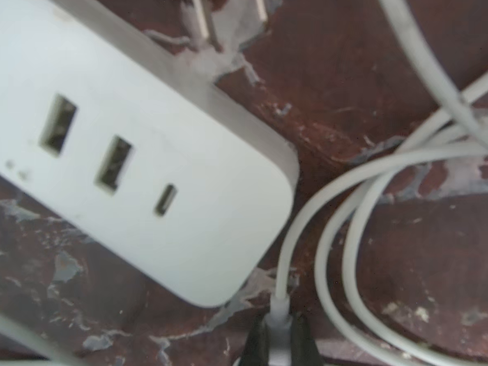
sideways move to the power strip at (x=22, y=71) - 5.4 centimetres left.
